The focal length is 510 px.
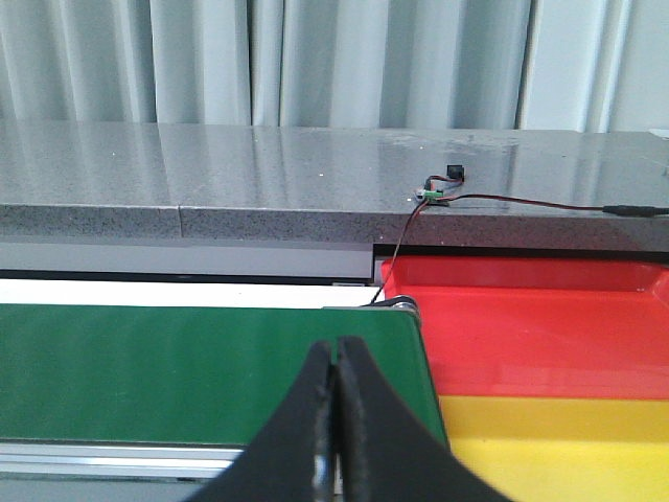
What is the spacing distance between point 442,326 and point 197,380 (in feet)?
0.911

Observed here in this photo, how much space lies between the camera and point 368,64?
1103 millimetres

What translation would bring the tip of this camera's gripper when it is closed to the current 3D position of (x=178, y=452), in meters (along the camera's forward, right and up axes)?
(0.161, -0.085, -0.082)

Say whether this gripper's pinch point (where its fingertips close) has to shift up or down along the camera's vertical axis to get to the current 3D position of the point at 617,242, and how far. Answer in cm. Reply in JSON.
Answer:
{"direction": "up", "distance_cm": 2.8}

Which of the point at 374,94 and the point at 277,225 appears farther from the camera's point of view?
the point at 374,94

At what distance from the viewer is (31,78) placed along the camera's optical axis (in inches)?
45.77

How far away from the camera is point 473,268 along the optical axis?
59.6 centimetres

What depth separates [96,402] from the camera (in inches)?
12.16

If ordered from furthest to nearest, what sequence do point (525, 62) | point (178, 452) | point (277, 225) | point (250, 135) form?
1. point (525, 62)
2. point (250, 135)
3. point (277, 225)
4. point (178, 452)

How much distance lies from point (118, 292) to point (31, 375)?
0.890 ft

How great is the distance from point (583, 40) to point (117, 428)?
43.89 inches

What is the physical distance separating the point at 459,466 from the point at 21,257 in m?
0.685

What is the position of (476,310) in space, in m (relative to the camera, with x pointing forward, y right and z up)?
(0.556, 0.156, -0.077)

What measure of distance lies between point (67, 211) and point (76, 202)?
0.052 feet

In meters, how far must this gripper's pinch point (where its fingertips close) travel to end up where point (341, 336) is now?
0.263

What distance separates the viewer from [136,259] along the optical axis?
2.043 ft

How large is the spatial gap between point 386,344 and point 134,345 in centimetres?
17.8

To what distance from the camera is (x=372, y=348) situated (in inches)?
14.20

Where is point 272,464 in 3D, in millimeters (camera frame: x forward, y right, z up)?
(68, -8, -30)

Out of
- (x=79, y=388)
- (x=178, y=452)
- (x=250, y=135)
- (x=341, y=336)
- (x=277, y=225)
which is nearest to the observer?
(x=178, y=452)

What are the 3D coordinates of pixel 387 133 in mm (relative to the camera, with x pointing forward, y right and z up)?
(1059, 115, 217)

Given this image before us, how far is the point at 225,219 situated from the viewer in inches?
22.94

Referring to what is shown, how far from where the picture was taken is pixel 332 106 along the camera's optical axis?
1.168 metres

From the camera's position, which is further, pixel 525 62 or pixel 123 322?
pixel 525 62

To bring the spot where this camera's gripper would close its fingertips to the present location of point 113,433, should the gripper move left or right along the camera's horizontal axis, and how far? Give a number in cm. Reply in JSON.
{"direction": "left", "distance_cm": 12.2}

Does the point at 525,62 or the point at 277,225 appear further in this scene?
the point at 525,62

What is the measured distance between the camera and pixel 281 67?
1107 mm
